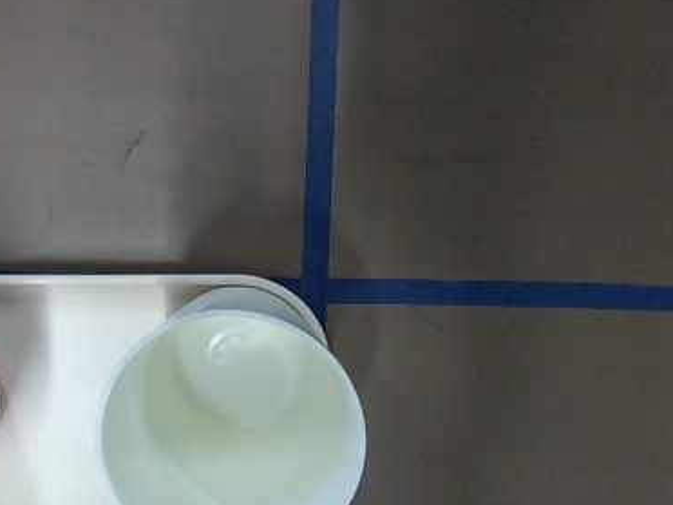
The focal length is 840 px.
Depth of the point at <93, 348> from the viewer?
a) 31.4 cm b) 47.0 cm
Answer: a
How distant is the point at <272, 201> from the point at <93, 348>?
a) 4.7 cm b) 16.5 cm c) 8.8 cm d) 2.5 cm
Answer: c
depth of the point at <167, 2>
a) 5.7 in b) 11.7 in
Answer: b
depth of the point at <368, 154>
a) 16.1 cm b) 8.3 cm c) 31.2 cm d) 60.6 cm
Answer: c
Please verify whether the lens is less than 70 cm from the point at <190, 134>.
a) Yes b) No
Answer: a
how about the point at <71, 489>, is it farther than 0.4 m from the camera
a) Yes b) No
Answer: b
